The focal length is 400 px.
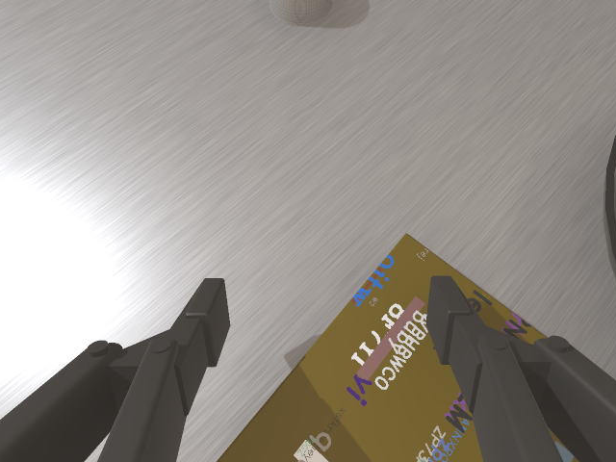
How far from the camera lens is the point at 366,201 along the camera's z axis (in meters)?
0.183

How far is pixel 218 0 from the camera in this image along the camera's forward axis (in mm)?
235

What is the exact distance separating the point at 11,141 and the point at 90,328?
0.104 metres

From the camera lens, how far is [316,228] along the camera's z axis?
17.9 centimetres

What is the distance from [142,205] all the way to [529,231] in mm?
173

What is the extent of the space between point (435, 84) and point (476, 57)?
0.032m

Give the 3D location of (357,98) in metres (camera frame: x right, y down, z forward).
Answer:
(0.026, -0.068, 0.206)

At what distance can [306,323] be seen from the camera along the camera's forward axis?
16.2cm

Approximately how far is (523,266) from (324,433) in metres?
0.109

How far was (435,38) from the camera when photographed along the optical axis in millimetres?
222

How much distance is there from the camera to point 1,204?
186 millimetres

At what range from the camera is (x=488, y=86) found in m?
0.208

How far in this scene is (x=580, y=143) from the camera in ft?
0.635

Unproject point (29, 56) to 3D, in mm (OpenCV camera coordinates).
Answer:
(-145, -91, 220)
